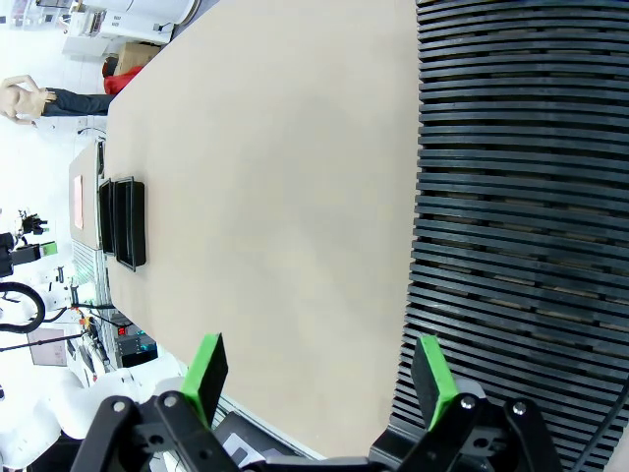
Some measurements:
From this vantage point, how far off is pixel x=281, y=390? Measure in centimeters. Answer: 39 centimeters.
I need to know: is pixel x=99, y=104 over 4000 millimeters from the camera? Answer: No.
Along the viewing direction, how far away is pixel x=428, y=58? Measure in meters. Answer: 0.21 meters.
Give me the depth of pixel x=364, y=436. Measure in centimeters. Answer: 31 centimeters.
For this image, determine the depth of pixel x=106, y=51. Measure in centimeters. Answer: 264 centimeters.
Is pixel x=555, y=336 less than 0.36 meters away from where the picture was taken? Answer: Yes.
